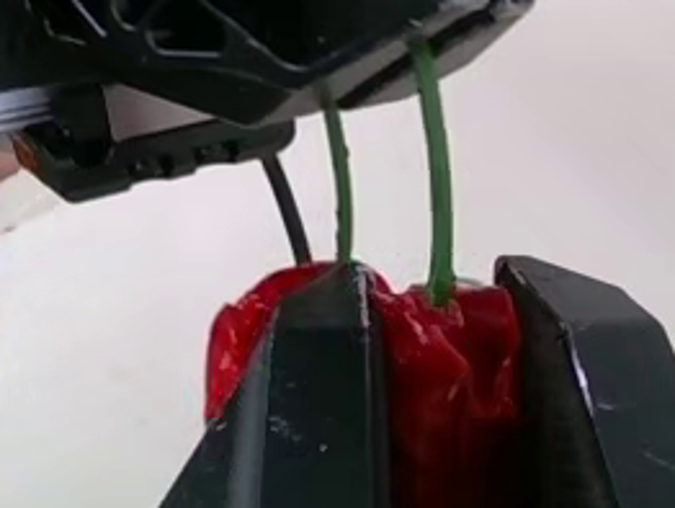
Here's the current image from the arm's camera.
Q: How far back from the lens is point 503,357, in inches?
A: 3.3 inches
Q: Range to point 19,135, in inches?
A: 6.0 inches
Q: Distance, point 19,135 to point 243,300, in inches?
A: 2.8 inches
